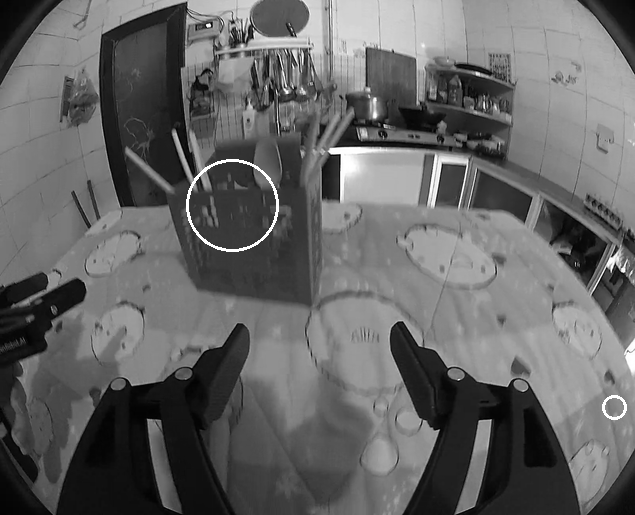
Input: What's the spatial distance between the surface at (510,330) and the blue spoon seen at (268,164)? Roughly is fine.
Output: 32 centimeters.
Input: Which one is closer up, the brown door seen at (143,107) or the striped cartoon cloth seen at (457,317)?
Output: The striped cartoon cloth.
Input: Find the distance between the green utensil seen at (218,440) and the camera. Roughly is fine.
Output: 12 centimeters.
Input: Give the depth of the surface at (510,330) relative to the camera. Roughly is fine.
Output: 20 centimeters.
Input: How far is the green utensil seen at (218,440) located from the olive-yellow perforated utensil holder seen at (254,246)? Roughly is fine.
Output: 17 centimeters.
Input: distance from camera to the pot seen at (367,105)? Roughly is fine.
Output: 111 centimeters.
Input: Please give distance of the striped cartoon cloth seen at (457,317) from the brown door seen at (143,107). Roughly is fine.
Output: 183 centimeters.
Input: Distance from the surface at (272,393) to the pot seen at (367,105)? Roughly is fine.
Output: 136 centimeters.
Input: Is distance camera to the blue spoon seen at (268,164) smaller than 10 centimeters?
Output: No.
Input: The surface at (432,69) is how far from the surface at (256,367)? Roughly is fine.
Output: 216 centimeters.
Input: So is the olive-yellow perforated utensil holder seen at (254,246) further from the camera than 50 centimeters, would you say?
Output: No.
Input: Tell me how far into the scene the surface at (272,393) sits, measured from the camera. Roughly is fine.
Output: 17 centimeters.
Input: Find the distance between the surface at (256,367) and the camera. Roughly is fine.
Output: 19 centimeters.
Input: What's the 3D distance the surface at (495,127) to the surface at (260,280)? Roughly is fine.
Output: 216 centimeters.
